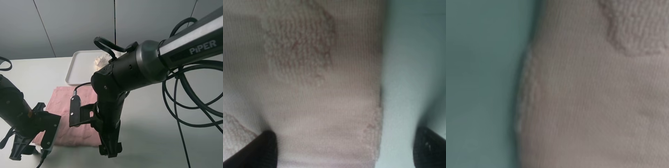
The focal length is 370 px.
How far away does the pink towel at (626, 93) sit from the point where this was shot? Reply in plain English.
Looks like 13.4 centimeters.

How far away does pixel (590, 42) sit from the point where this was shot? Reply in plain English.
Looks like 12.9 centimeters.

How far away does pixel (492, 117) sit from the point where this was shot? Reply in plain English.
Looks like 14.0 centimeters.

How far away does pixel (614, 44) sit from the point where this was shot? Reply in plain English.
Looks like 13.0 centimeters.

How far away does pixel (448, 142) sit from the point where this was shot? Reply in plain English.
Looks like 14.3 centimeters.

